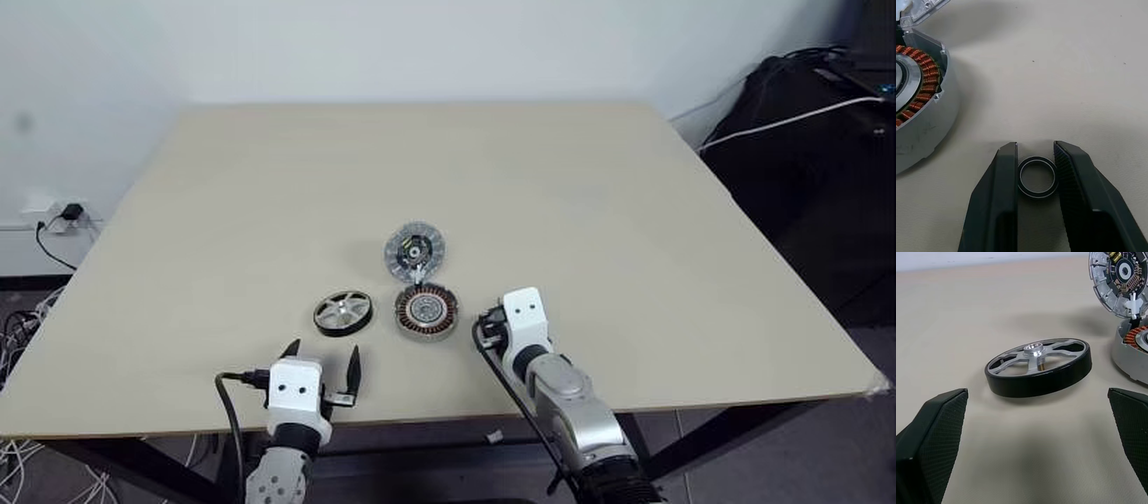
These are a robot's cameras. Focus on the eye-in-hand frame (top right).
the point at (930, 86) camera range:
0.10 metres
the point at (1028, 23) rearward offset from the point at (998, 163):
0.10 metres
depth to the point at (1049, 198):
0.09 metres
depth of the point at (1025, 116):
0.12 metres
